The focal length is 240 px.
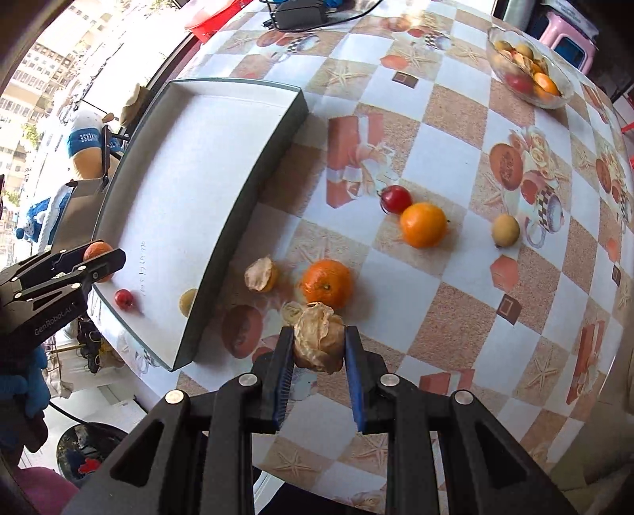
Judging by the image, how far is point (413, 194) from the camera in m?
0.184

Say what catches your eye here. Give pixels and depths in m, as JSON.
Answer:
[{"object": "mandarin", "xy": [326, 282], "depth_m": 0.167}, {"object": "tray", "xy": [245, 186], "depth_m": 0.178}, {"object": "tan orange peel", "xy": [320, 341], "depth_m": 0.106}, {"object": "yellow fruit", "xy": [506, 230], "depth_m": 0.148}, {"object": "red fruit", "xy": [396, 199], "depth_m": 0.170}]

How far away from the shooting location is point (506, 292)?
6.49 inches

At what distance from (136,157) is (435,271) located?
1.198 feet

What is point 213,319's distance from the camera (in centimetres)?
21.7

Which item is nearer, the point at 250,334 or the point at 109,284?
the point at 250,334

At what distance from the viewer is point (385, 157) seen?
189 millimetres

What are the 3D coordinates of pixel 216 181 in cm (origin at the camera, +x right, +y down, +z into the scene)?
(-10.1, -8.8, 21.6)

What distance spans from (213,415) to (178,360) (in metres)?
0.173

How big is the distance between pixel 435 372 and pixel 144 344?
0.912ft

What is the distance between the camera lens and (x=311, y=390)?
19.5 centimetres

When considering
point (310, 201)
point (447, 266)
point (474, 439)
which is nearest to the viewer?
point (474, 439)

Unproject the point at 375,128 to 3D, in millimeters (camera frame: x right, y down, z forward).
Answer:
(51, -129, 191)

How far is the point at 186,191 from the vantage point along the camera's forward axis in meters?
0.222

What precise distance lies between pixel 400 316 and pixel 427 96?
0.216 metres

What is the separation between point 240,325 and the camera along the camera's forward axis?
210mm

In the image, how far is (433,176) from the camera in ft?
0.592

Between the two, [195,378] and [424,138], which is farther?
[195,378]
